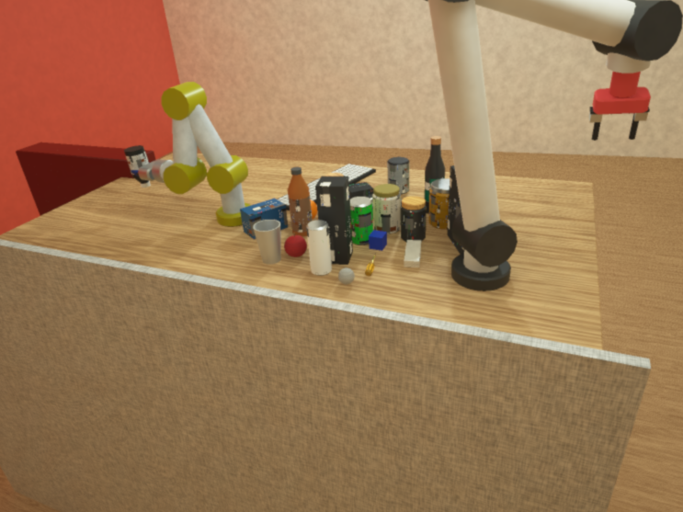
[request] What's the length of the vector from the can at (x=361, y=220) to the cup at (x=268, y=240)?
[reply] 0.25 meters
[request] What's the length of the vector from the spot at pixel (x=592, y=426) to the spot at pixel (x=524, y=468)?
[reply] 0.14 meters
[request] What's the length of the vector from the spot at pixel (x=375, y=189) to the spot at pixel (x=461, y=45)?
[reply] 0.55 meters
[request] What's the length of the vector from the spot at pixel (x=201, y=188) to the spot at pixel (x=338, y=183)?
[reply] 0.82 meters
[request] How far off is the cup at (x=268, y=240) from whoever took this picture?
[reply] 1.28 meters
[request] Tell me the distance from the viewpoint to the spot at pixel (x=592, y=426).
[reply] 0.71 meters
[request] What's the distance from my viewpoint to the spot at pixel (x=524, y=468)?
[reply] 0.79 meters
